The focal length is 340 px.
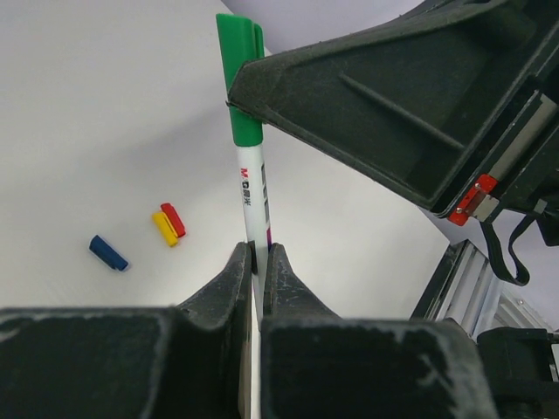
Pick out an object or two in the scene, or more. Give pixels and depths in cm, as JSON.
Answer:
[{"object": "short yellow plastic cap", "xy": [164, 228], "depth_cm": 37.0}, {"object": "short blue plastic cap", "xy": [109, 253], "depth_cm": 33.0}]

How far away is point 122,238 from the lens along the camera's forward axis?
1.151 feet

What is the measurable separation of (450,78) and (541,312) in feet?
2.327

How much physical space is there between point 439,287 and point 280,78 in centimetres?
52.9

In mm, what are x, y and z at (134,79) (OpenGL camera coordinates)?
(-197, 180, -462)

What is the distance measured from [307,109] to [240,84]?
2.2cm

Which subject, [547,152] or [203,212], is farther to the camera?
[203,212]

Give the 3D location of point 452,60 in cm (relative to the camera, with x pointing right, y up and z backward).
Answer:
(5.7, 4.9, -11.0)

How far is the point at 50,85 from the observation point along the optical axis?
1.311 ft

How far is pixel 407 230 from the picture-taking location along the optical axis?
57.1 cm

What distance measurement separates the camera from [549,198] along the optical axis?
0.143 meters

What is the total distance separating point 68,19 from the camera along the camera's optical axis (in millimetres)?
463

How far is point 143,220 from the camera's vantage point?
1.216 ft

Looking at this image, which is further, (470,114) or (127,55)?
(127,55)

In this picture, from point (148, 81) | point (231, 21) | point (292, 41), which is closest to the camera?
point (231, 21)

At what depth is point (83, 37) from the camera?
1.504 ft

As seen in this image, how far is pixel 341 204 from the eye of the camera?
52.7cm

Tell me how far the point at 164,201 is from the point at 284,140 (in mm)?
224
